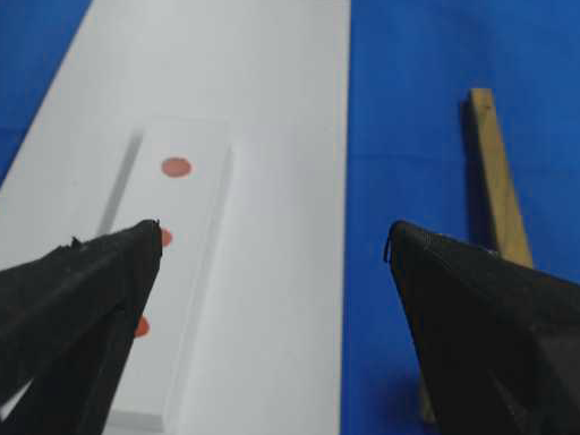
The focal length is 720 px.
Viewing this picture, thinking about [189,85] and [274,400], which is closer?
[274,400]

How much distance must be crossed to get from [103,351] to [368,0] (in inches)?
22.57

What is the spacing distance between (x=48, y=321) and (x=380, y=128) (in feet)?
1.48

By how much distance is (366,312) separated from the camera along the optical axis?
423 millimetres

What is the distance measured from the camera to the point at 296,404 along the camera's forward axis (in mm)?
378

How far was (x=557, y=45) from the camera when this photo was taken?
625mm

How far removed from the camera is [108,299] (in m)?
0.13

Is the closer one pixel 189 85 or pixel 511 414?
pixel 511 414

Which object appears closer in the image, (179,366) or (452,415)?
(452,415)

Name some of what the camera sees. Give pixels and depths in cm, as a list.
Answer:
- handle [495, 177]: 49.1 cm

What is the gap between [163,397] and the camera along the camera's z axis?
1.165ft

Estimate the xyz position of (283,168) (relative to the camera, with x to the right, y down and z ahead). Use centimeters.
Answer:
(-0.4, -3.4, 49.9)

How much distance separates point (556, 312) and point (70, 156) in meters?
0.44

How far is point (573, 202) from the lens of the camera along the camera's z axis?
19.57 inches

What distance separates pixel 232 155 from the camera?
0.51 meters

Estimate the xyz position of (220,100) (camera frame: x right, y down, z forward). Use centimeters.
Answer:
(-5.3, -8.9, 54.4)

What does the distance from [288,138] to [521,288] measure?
41.4 cm

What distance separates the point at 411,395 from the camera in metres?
0.39
